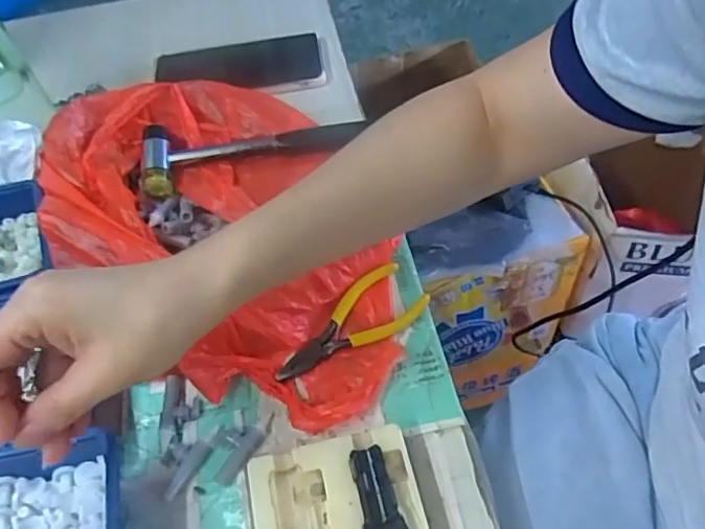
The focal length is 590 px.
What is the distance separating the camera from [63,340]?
25.8 centimetres

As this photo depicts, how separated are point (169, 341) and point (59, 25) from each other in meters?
0.519

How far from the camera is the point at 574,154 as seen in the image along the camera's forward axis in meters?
0.349

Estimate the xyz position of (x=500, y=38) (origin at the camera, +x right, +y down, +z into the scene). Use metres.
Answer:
(0.447, -0.684, 1.780)

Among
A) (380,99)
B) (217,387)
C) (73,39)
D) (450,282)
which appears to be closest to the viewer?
(217,387)

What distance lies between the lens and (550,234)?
76.9cm

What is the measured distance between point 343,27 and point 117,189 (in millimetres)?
1541

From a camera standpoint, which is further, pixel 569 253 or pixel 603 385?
pixel 569 253

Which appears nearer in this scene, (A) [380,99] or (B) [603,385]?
(B) [603,385]

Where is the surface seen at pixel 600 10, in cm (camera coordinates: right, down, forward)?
(11.4, -11.7, 27.1)

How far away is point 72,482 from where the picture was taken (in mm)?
324

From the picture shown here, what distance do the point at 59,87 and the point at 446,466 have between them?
0.592 meters

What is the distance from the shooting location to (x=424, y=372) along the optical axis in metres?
0.381

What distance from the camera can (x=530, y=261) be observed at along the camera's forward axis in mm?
751

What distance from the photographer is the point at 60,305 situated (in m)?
0.252

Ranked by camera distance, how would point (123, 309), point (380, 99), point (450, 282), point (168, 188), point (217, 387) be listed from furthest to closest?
1. point (380, 99)
2. point (450, 282)
3. point (168, 188)
4. point (217, 387)
5. point (123, 309)

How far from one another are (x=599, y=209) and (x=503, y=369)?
1.108 ft

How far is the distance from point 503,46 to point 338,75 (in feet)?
4.637

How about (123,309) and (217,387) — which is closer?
(123,309)

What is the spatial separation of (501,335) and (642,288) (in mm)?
215

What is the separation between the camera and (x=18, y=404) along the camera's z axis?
0.262 metres

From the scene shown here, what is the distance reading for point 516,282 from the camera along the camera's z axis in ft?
2.605

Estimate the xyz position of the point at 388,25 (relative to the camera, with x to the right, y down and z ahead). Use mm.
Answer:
(111, -733, 1808)
